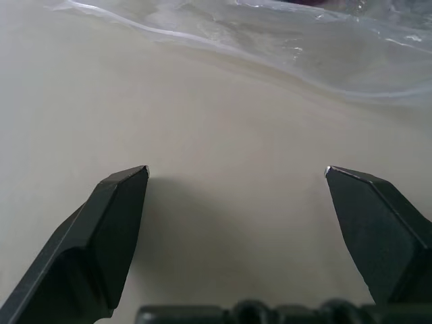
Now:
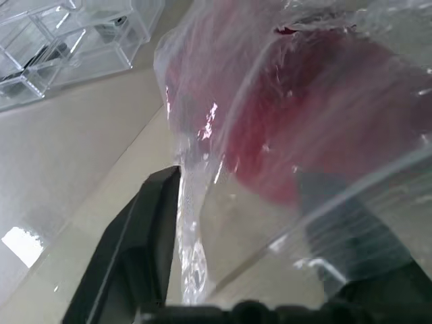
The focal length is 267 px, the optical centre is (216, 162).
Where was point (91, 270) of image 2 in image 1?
on the gripper
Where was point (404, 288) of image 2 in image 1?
on the gripper
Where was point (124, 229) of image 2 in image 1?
on the gripper
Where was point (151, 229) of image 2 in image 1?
on the gripper
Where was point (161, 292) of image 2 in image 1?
on the gripper
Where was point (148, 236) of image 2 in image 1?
on the gripper
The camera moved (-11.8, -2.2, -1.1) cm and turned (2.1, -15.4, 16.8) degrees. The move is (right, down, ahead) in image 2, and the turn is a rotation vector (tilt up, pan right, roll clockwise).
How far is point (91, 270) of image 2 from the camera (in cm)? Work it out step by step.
In image 1: it moves with the camera, so can't triangulate
Estimated depth ≈ 5.8 cm
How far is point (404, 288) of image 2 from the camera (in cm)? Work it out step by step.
In image 1: it moves with the camera, so can't triangulate
Estimated depth ≈ 5.8 cm
